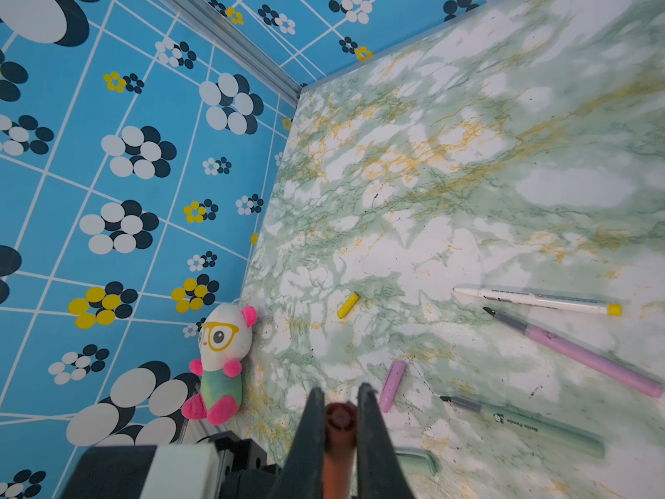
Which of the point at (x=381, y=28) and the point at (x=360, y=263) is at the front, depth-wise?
the point at (x=360, y=263)

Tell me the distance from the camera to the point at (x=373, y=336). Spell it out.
three hundred sixty-four millimetres

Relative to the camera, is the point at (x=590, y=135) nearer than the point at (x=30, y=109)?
yep

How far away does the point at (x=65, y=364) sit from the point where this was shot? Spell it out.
four hundred eighty-eight millimetres

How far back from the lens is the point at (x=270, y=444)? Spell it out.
four hundred thirty-nine millimetres

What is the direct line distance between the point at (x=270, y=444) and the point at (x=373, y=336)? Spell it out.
two hundred forty-six millimetres

